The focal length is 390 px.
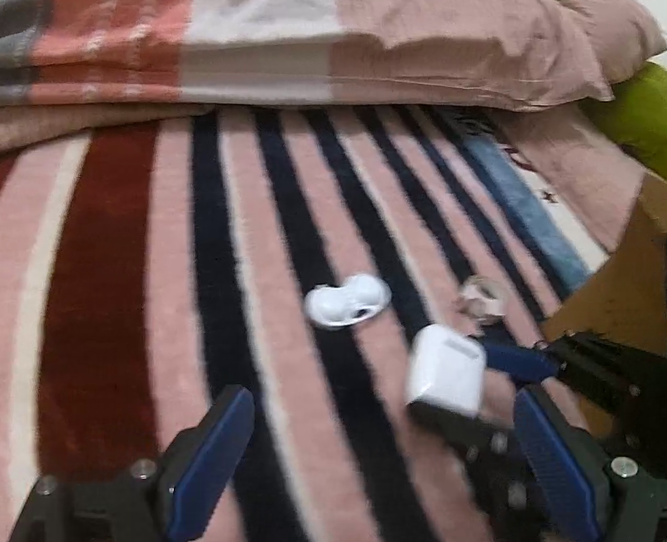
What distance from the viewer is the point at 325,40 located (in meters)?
0.350

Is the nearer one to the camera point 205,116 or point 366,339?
point 366,339

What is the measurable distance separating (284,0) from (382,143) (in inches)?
8.17

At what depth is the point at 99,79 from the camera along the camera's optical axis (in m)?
0.279

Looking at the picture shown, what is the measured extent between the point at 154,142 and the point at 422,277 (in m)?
0.279

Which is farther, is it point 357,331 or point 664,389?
point 357,331

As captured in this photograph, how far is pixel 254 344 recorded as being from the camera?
228 millimetres

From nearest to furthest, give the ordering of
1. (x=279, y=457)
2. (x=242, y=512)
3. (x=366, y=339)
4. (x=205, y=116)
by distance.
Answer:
(x=242, y=512) → (x=279, y=457) → (x=366, y=339) → (x=205, y=116)

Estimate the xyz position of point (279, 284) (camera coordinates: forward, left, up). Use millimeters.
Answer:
(264, 37, -9)

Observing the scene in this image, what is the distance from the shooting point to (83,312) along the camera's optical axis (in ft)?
0.663

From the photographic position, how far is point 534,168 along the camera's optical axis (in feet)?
1.717

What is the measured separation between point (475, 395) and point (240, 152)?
0.974 feet

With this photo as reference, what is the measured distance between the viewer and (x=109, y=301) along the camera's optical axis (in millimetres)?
214

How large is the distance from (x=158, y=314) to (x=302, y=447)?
4.63 inches

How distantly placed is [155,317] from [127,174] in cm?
15.0

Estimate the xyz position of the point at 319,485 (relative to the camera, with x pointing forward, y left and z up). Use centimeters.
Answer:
(18.2, 1.1, -11.3)

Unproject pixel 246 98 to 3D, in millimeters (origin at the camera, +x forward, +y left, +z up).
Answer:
(361, 93, 176)

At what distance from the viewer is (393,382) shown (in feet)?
0.779

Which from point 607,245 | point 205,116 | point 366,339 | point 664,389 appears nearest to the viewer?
point 664,389

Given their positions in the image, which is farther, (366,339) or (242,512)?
(366,339)

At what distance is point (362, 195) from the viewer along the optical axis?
0.359 m

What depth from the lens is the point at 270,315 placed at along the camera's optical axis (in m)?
0.245

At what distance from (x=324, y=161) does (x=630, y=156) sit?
62.9 centimetres
